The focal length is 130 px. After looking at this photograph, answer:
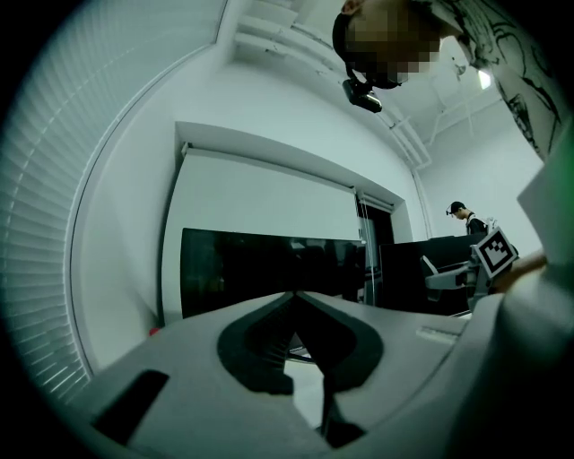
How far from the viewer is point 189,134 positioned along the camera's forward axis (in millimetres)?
526

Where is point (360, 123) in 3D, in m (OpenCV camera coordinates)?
(0.909, -1.336, 1.345)

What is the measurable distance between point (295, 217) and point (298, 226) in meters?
0.06

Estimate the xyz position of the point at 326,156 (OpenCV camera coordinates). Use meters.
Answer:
(0.236, -0.463, 0.795)

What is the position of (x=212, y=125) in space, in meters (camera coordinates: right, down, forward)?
(-0.373, -0.501, 0.510)

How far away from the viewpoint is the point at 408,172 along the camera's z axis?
1831mm

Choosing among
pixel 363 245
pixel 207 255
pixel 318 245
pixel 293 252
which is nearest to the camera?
pixel 207 255

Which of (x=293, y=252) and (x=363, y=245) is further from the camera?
(x=363, y=245)

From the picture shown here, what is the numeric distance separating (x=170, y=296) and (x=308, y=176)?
102.2 cm

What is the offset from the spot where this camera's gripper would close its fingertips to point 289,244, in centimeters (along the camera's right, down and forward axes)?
(-0.8, -1.0, 25.6)

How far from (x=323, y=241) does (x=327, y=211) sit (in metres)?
0.54

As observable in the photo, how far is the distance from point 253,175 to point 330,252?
0.59 meters

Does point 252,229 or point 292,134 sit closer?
point 252,229

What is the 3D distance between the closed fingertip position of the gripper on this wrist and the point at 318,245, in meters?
0.31

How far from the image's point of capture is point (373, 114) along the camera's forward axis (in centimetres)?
115.1

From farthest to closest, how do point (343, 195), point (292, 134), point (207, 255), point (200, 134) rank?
1. point (343, 195)
2. point (292, 134)
3. point (200, 134)
4. point (207, 255)

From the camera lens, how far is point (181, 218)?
52.3cm

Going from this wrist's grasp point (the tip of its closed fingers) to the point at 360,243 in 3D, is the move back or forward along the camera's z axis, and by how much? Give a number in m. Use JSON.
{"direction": "forward", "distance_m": 0.378}

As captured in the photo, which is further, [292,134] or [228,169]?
[292,134]

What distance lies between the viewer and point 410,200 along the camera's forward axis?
1.45 m

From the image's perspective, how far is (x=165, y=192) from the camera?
0.54m

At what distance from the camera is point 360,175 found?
93.5 cm

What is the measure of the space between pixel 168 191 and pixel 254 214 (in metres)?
0.49

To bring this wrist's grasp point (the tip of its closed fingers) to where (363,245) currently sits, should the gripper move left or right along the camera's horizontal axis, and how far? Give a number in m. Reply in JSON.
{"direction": "right", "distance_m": 0.285}

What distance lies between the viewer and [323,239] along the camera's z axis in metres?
0.41

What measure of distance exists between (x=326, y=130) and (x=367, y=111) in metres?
1.00

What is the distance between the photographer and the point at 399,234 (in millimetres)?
1364
